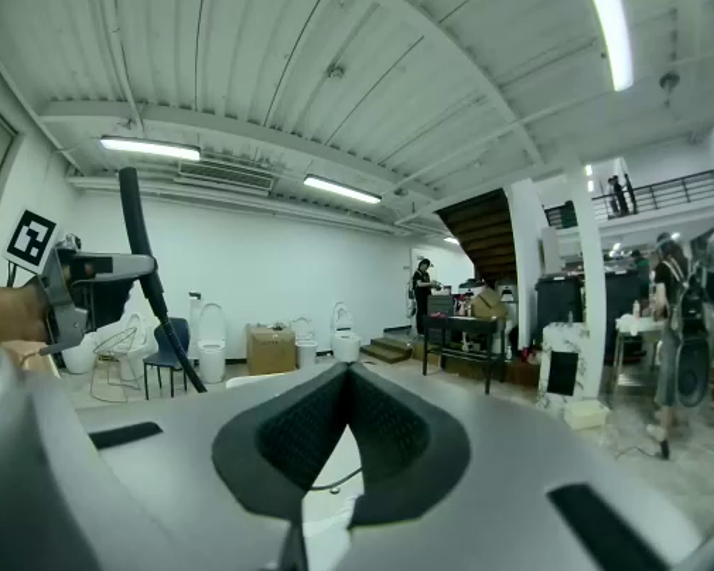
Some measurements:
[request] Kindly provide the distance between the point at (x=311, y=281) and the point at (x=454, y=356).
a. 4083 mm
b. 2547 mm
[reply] b. 2547 mm
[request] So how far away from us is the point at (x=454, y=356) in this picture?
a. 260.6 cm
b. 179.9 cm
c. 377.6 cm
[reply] a. 260.6 cm
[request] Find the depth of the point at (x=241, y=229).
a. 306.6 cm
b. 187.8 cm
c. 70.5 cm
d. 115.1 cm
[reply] a. 306.6 cm
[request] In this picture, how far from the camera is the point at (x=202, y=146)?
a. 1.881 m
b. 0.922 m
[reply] a. 1.881 m
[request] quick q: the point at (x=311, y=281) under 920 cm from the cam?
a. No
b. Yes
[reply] b. Yes
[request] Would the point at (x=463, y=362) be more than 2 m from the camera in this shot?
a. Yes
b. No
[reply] a. Yes
